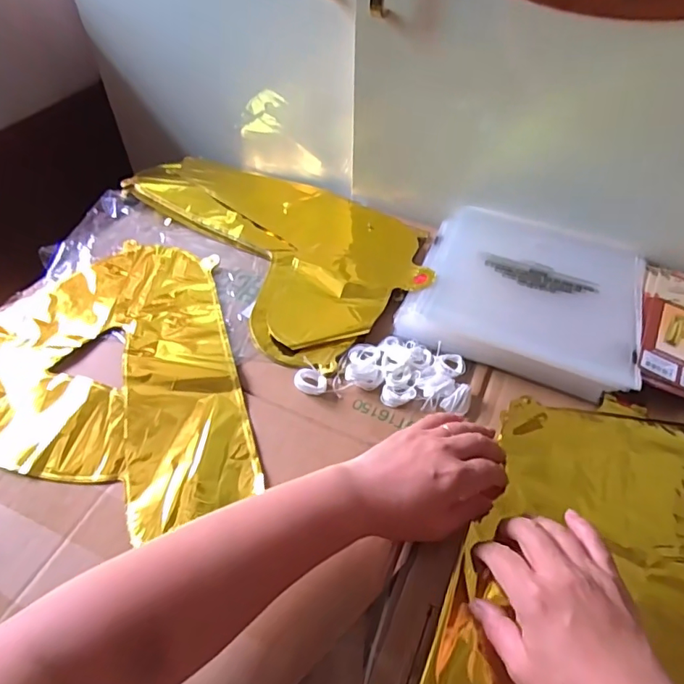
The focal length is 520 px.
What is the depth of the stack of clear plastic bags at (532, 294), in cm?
54.9
